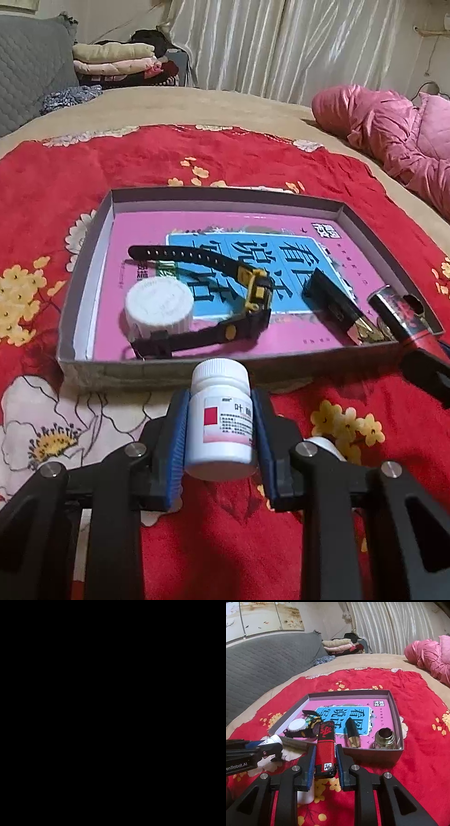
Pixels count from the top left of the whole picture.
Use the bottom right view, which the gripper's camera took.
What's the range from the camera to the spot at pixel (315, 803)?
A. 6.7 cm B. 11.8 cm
B
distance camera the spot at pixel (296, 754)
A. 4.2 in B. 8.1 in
B
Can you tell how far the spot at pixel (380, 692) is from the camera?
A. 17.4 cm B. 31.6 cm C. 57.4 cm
B
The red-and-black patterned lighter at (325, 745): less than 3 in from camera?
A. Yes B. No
B
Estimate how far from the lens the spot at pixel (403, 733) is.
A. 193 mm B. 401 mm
A
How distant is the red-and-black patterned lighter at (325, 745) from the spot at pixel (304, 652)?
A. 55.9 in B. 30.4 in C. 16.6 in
A
